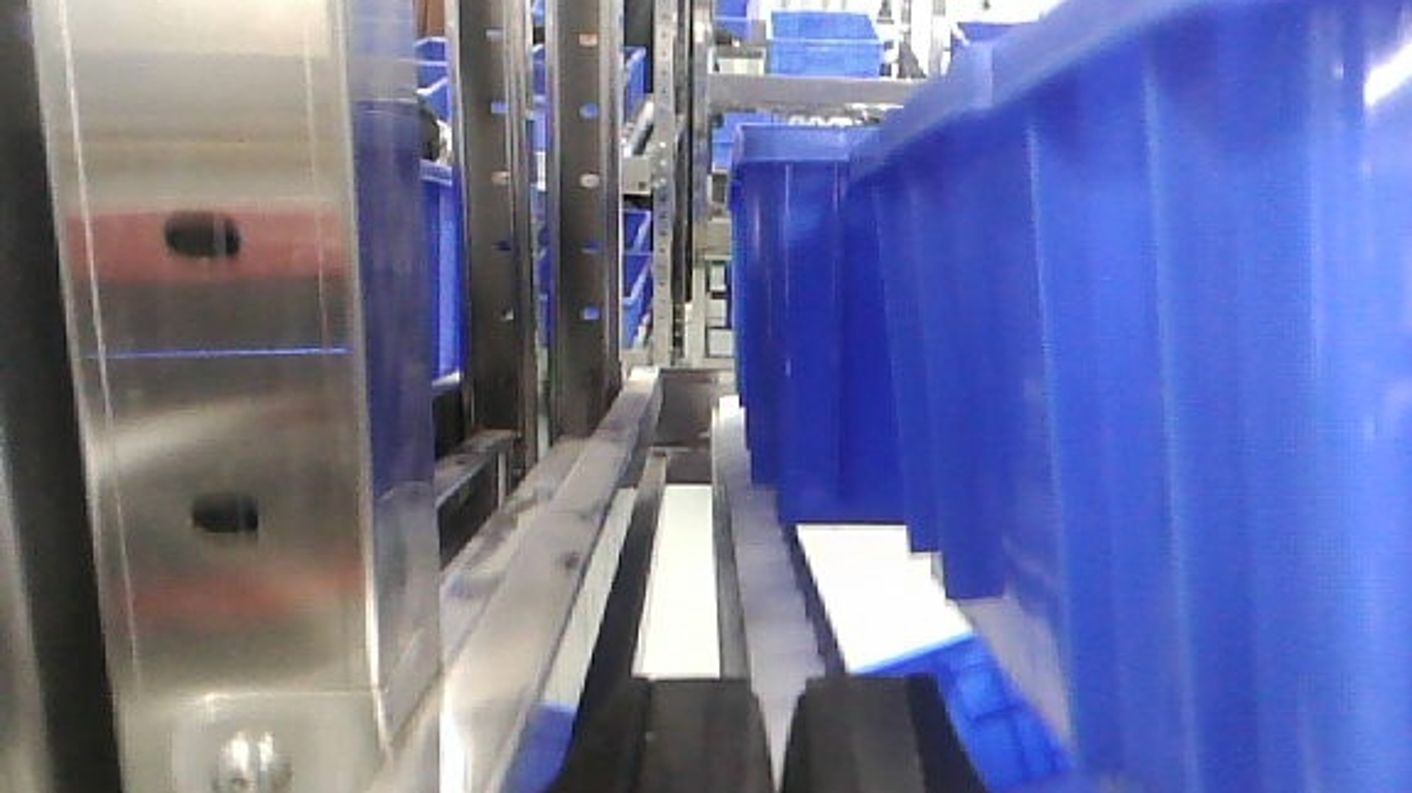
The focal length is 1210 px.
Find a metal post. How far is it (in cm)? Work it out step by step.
Pixel: (597, 106)
Endpoints: (550, 152), (619, 151)
Apparent span = √((619 − 550)² + (152 − 151)²) = 69 px
True span ≈ 5.0 cm
Distance = focal length × true span ÷ apparent span = 1210 × 5.0 ÷ 69 = 87.7 cm
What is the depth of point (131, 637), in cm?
23.1
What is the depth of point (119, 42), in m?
0.203
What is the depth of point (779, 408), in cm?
57.4
